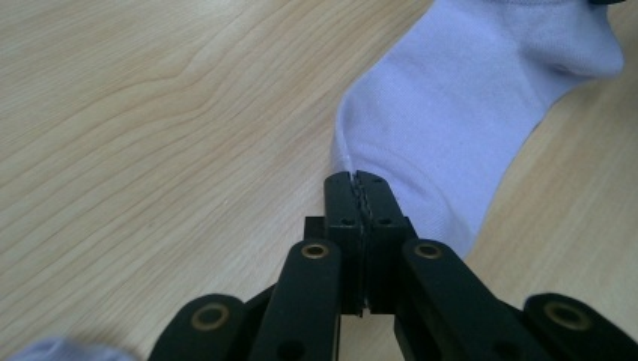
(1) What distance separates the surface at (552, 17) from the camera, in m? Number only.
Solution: 0.153
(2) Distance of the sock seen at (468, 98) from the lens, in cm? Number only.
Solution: 16.4
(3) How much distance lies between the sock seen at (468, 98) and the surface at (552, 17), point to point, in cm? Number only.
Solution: 5.1
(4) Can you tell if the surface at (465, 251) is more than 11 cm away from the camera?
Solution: yes
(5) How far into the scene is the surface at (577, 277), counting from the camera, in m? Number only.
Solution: 0.141
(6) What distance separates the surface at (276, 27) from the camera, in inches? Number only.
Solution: 7.5
